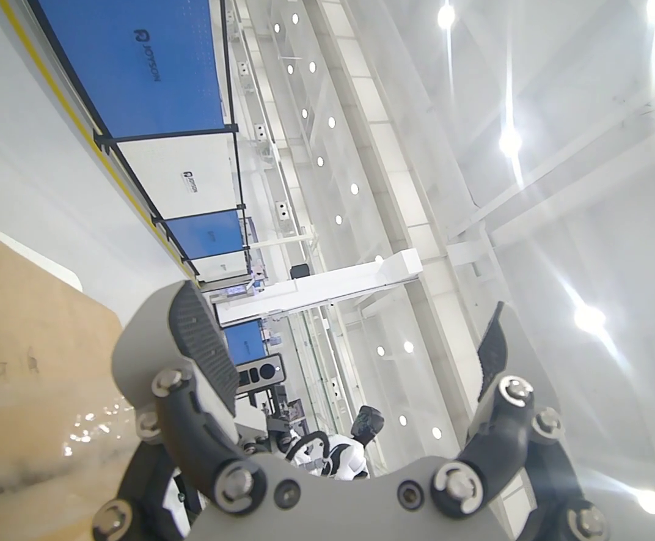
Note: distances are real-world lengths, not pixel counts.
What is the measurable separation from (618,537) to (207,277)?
26.042ft

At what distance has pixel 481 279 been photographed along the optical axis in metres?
4.931

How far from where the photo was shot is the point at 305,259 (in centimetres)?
738.8

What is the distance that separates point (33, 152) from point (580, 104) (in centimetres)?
517.7

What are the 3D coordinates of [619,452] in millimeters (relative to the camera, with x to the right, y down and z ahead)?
(4058, 2536, 3341)

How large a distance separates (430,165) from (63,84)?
16.891 feet

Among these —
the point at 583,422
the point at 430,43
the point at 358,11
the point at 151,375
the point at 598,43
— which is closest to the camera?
the point at 151,375

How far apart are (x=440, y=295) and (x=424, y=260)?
28.17 inches

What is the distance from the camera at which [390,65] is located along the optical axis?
590.6 cm

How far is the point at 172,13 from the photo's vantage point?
179.7 centimetres

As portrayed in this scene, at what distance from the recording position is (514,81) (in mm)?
3961

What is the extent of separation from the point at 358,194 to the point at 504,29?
3.689 metres

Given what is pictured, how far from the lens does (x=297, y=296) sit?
6.096 meters

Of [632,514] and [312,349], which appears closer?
[632,514]

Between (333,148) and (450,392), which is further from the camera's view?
(333,148)

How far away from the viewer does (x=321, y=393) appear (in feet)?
23.278

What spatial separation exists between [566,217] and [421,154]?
2.829 m

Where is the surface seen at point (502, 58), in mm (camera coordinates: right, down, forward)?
(2496, -3065, 4029)

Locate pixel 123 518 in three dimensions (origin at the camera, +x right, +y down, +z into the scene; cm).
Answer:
(-4.6, 5.5, 6.1)

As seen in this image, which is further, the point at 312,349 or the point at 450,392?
the point at 312,349

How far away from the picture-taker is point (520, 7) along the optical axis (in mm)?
3644

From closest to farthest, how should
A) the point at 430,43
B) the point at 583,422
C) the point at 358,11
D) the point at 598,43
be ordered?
the point at 598,43
the point at 583,422
the point at 430,43
the point at 358,11

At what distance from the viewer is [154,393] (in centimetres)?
7.5
